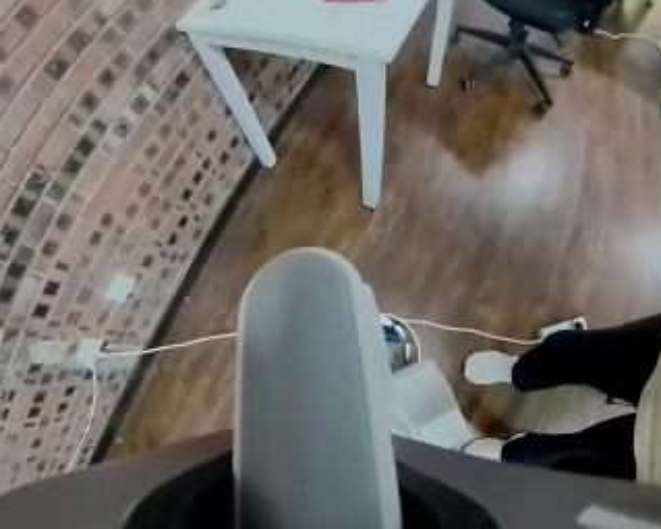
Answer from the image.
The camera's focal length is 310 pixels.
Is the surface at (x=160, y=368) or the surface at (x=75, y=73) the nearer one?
the surface at (x=75, y=73)
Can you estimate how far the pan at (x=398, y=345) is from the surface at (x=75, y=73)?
around 47.8 in
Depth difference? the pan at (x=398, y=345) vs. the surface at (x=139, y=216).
around 8.3 in
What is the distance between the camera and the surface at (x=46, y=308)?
around 26.1 in
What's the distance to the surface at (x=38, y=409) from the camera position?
around 28.1 in
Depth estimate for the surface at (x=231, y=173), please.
around 47.5 in
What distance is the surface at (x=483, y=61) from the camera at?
around 56.2 in
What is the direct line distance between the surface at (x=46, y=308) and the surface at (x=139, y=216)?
around 15.3 in
